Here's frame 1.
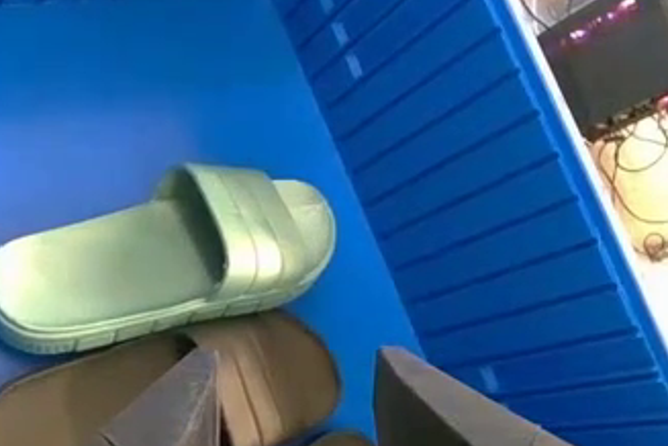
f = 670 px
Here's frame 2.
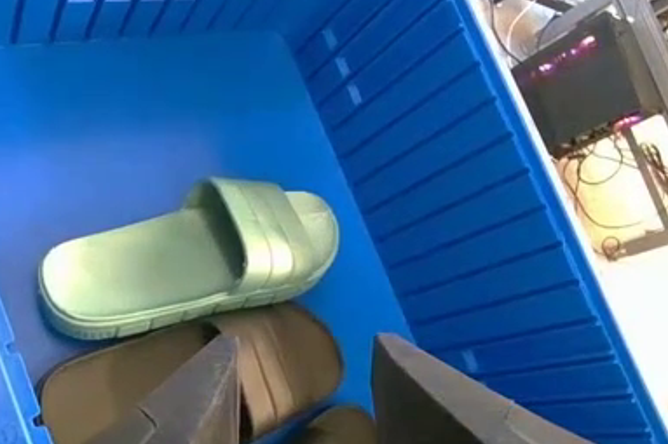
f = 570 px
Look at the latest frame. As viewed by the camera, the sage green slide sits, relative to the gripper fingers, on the left.
